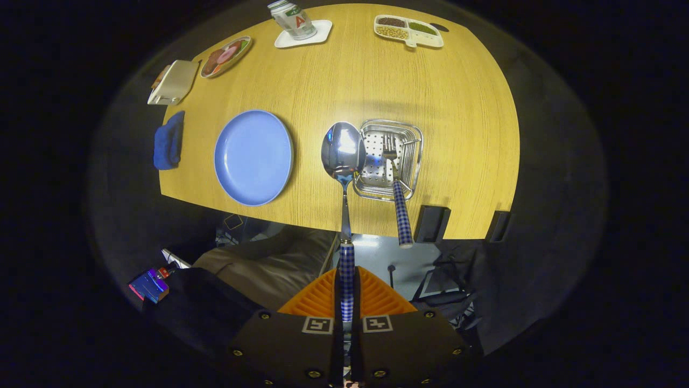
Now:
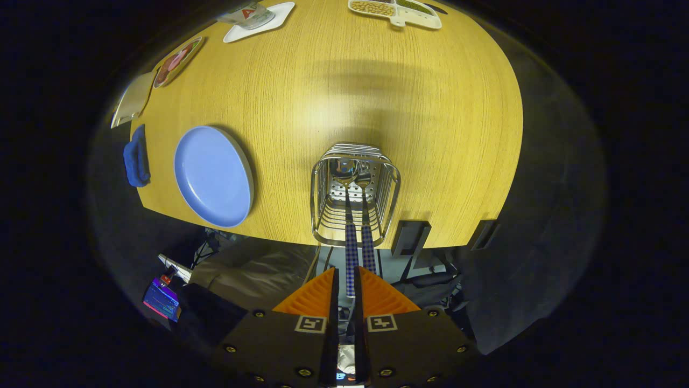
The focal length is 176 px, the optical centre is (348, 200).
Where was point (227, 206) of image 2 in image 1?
[260, 186]
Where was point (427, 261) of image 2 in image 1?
[440, 284]
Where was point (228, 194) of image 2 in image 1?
[263, 175]
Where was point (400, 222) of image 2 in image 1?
[422, 206]
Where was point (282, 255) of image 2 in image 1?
[300, 252]
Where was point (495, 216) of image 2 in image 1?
[508, 208]
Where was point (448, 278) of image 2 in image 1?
[461, 297]
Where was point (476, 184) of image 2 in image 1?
[485, 172]
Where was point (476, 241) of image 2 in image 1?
[494, 233]
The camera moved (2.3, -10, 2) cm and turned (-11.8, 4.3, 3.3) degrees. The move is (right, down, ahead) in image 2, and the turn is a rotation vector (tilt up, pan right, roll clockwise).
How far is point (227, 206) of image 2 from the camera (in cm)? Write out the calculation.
Match in image 1: (260, 186)
Lens distortion: too large to triangulate
Depth by eye ~ 28.4 cm
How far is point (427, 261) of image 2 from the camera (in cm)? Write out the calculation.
Match in image 1: (440, 284)
Lens distortion: too large to triangulate
Depth by eye ~ 125.2 cm
